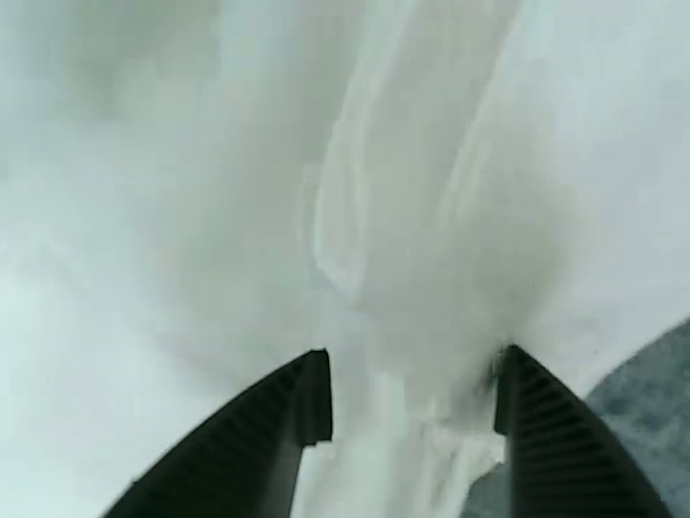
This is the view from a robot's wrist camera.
depth from camera for the white shirt at <144, 216>
Measure in inches. Round it. Digits only. -> 5
What depth would a depth sensor at the camera report for pixel <410, 324>, in inches? Round it. Digits only. -> 5
Please report the distance between the lens and pixel <100, 127>. Measure in inches. Round it. Digits only. -> 5
Please identify which of pixel <391, 25> and pixel <45, 436> is nearest the camera. -> pixel <391, 25>
What is the depth value of pixel <156, 376>, in inches? Round it. Digits only. -> 6
Which is farther from the spot the photo was taken from, pixel <593, 464> or pixel <374, 456>? -> pixel <374, 456>
Estimate the true distance between pixel <391, 25> and pixel <100, 127>. Measure in inches. Round it. Digits only. -> 2
